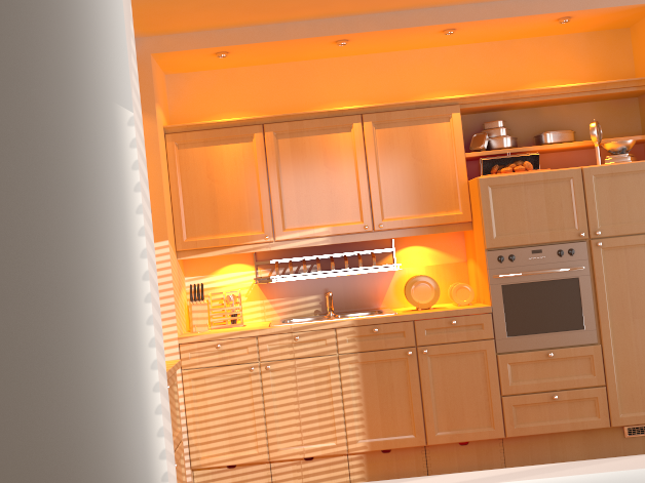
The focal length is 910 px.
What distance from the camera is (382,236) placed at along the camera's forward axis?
553 centimetres

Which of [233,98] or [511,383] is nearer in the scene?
[511,383]

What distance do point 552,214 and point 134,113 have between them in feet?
13.0

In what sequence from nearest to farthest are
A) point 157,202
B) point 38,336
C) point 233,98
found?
point 38,336 < point 157,202 < point 233,98

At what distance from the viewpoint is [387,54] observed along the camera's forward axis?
5.86m

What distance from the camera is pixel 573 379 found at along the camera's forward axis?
5.25 m

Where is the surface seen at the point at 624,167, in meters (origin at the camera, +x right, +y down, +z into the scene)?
(1.73, -0.42, 5.28)

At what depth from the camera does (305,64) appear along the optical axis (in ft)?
19.2

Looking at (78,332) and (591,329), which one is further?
(591,329)

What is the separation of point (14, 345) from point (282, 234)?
3851 mm

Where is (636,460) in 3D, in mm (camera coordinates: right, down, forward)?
(588, 412, 1742)

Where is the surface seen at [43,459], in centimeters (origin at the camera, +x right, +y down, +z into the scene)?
(-51, 40, 165)

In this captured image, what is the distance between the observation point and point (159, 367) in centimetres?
168

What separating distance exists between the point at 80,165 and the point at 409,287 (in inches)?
156

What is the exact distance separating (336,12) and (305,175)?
0.99 meters

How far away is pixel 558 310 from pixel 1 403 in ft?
13.4

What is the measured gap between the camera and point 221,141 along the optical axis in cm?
549

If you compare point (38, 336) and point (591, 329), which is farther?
point (591, 329)

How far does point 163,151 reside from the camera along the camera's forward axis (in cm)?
537

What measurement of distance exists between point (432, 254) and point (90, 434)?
14.3ft

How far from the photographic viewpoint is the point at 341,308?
582cm

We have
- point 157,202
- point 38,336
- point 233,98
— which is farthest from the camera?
point 233,98

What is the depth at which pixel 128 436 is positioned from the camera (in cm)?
165
